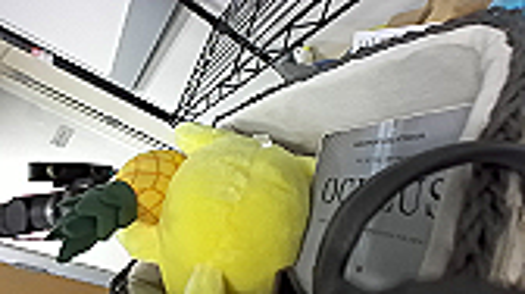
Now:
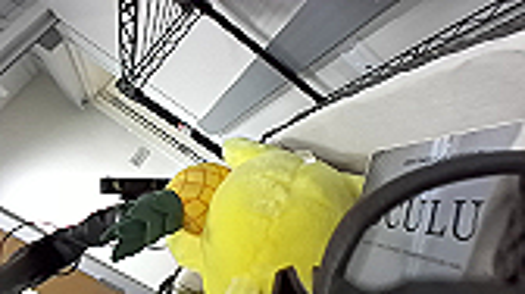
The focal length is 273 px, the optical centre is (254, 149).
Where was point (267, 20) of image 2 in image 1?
out of view
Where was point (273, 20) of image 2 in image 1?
out of view
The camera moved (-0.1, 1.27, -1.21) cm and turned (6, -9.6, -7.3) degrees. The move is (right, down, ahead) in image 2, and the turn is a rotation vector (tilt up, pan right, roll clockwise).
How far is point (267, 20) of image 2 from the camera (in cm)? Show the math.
In image 1: out of view, so can't triangulate
Depth ≈ 36.9 cm
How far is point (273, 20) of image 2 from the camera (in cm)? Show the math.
In image 1: out of view, so can't triangulate
Depth ≈ 36.3 cm
